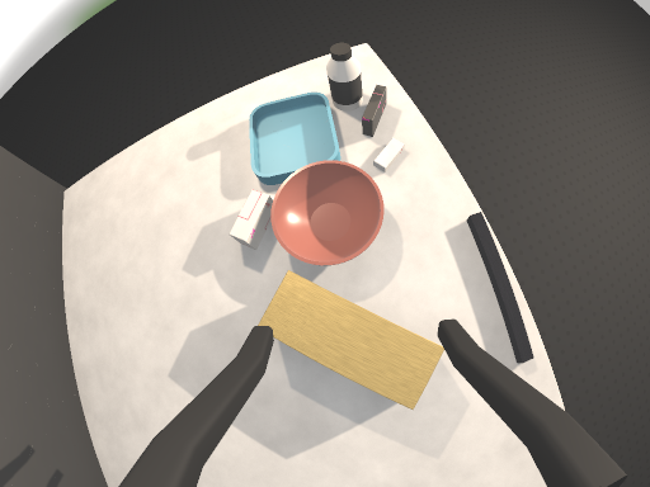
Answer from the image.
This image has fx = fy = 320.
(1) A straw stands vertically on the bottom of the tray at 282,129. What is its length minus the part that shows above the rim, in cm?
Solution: 2
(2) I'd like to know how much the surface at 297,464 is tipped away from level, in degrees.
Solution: 0
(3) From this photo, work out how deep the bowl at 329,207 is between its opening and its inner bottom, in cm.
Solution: 4
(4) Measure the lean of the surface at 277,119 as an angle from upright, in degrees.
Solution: 90
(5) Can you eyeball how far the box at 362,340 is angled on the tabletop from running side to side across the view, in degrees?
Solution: 28
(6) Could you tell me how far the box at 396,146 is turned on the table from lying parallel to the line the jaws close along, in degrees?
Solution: 50
